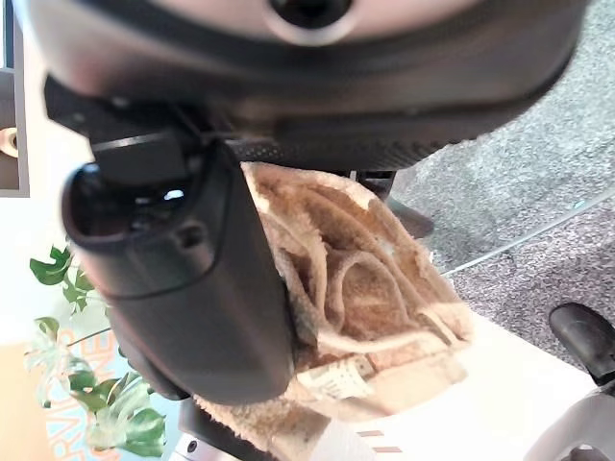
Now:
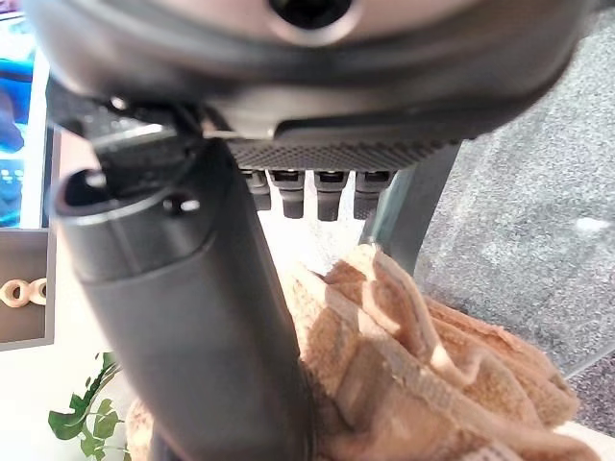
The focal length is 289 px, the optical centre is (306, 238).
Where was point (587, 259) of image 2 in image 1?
[561, 185]
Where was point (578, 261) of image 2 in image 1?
[551, 186]
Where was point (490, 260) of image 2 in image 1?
[472, 175]
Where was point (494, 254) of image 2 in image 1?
[478, 168]
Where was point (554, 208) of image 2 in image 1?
[551, 130]
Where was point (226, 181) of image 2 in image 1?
on the gripper
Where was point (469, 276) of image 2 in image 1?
[447, 188]
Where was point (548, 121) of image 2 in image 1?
hidden
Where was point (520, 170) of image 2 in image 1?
hidden
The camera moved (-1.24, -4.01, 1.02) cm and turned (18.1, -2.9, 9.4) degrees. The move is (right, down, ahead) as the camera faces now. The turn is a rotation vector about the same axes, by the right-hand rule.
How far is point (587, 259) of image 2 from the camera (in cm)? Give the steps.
Same point in image 1: (561, 185)
Lens distortion: small
Without the rotation = (561, 185) rotated by (-18.1, 2.9, -9.4) degrees = (575, 233)
Parallax in y = 233 − 259 = -26 px
Pixels from centre = 233 − 238 = -5 px
Depth = (focal length × move down − pixels from centre × move ahead) / parallax = (289 × (-4.01) − (-5) × 1.02) / (-26) = (-1158.89 − (-5.1)) / (-26) = -1153.79 / (-26) = 44.4 cm
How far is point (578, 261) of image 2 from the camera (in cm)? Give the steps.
Same point in image 1: (551, 186)
Lens distortion: small
Without the rotation = (551, 186) rotated by (-18.1, 2.9, -9.4) degrees = (565, 236)
Parallax in y = 236 − 261 = -25 px
Pixels from centre = 236 − 238 = -2 px
Depth = (focal length × move down − pixels from centre × move ahead) / parallax = (289 × (-4.01) − (-2) × 1.02) / (-25) = (-1158.89 − (-2.04)) / (-25) = -1156.85 / (-25) = 46.3 cm
